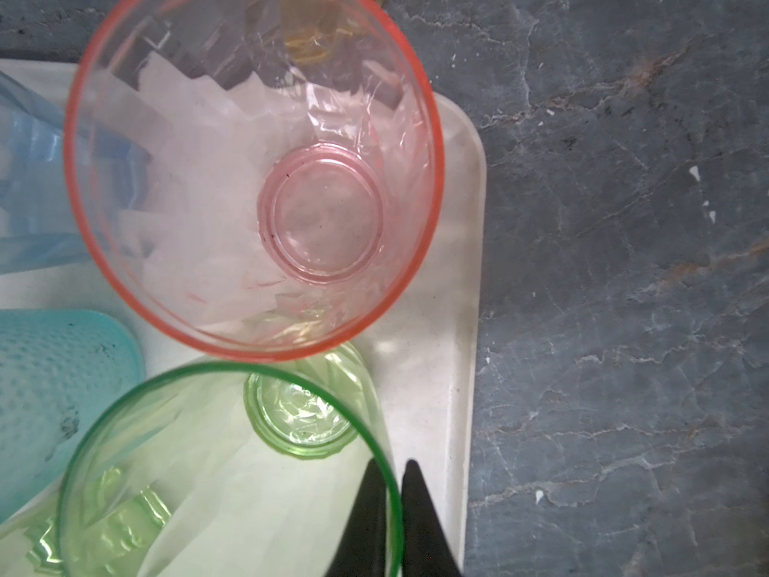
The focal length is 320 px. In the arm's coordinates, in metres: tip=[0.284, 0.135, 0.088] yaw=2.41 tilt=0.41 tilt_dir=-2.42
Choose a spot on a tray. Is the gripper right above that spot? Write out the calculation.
Tray: at (416, 347)
Spot straight below the gripper: (400, 473)
Offset right in the picture ≈ 0.012 m
Offset up in the picture ≈ 0.018 m
Picture right, in the arm's axes = (cos(yaw), sin(yaw)) = (cos(2.41), sin(2.41)) = (-0.744, 0.668)
Picture up, in the arm's axes = (-sin(yaw), cos(yaw)) = (-0.668, -0.744)
Move = offset right × picture right + offset up × picture up = 0.012 × (-0.744, 0.668) + 0.018 × (-0.668, -0.744) = (-0.021, -0.005) m
New position = tip + move = (0.284, 0.135) + (-0.021, -0.005) = (0.263, 0.130) m
Distance to move = √((-0.021)² + (-0.005)²) = 0.022 m
Lined up (within 0.02 m)? 0.022 ≥ 0.02, so no
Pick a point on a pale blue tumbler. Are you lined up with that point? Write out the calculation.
Pale blue tumbler: at (45, 367)
Spot straight below the gripper: (400, 473)
Offset right in the picture ≈ -0.126 m
Offset up in the picture ≈ 0.022 m
Picture right, in the arm's axes = (cos(yaw), sin(yaw)) = (cos(2.41), sin(2.41)) = (-0.744, 0.668)
Picture up, in the arm's axes = (-sin(yaw), cos(yaw)) = (-0.668, -0.744)
Move = offset right × picture right + offset up × picture up = -0.126 × (-0.744, 0.668) + 0.022 × (-0.668, -0.744) = (0.079, -0.101) m
New position = tip + move = (0.284, 0.135) + (0.079, -0.101) = (0.363, 0.034) m
Distance to move = √(0.079² + (-0.101)²) = 0.128 m
Lined up (within 0.02 m)? 0.128 ≥ 0.02, so no
